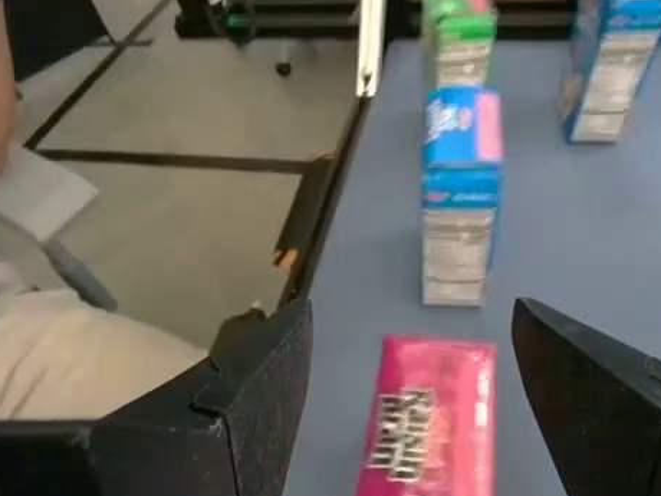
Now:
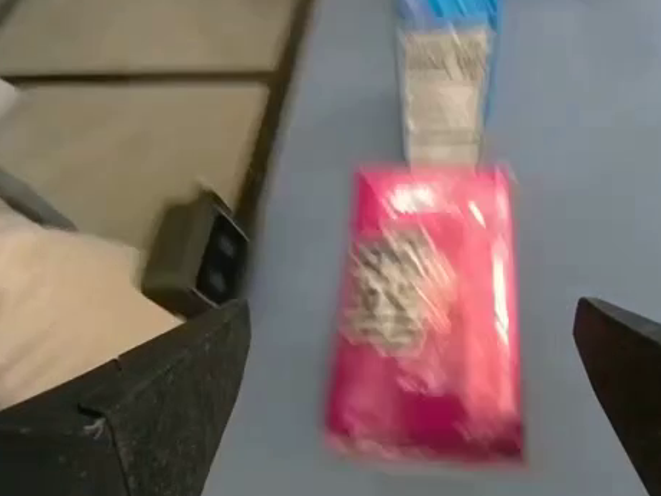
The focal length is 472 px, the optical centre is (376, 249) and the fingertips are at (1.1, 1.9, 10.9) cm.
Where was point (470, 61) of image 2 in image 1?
[477, 229]
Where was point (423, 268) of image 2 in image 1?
[428, 417]
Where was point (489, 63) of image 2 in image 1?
[491, 230]
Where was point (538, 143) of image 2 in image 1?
[535, 284]
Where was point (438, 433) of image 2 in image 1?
out of view
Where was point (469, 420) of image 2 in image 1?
out of view
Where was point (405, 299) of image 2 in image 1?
[413, 441]
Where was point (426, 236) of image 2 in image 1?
[432, 394]
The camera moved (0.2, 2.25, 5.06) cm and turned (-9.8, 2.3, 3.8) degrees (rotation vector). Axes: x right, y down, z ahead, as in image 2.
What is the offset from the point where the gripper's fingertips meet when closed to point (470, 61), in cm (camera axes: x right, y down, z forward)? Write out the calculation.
In image 1: (477, 229)
Lens distortion: small
With the camera's turn undone = (477, 229) rotated by (9.8, -2.3, -3.8) degrees = (455, 141)
Parallax in y = 141 - 61 = 80 px
Pixels from centre = 141 - 249 = -108 px
Depth = (focal length * move down - pixels from centre * move ahead) / parallax = (472 * 2.25 - (-108) * 5.06) / 80 = (1062 - (-546.48)) / 80 = 1608.48 / 80 = 20.1 cm
Right of the camera = (x - centre x) * depth / focal length = (470 - 376) * 20.1 / 472 = 4.0 cm
Down from the camera = (y - centre y) * depth / focal length = (61 - 249) * 20.1 / 472 = -8.0 cm
From the fingertips = (right, down, depth) - fingertips = (4.0, -8.0, 20.1) - (1.1, 1.9, 10.9) = (2.9, -9.9, 9.2) cm
Would the fingertips close on that exact spot? no
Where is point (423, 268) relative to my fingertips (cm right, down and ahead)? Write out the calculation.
In image 1: (428, 417)
Lens distortion: small
With the camera's turn undone = (428, 417) rotated by (9.8, -2.3, -3.8) degrees = (415, 327)
Parallax in y = 327 - 268 = 59 px
Pixels from centre = 327 - 249 = 78 px
Depth = (focal length * move down - pixels from centre * move ahead) / parallax = (472 * 2.25 - 78 * 5.06) / 59 = (1062 - 394.68) / 59 = 667.32 / 59 = 11.3 cm
Right of the camera = (x - centre x) * depth / focal length = (423 - 376) * 11.3 / 472 = 1.1 cm
Down from the camera = (y - centre y) * depth / focal length = (268 - 249) * 11.3 / 472 = 0.5 cm
From the fingertips = (right, down, depth) - fingertips = (1.1, 0.5, 11.3) - (1.1, 1.9, 10.9) = (0.0, -1.4, 0.4) cm
Would the fingertips close on that exact spot? maybe
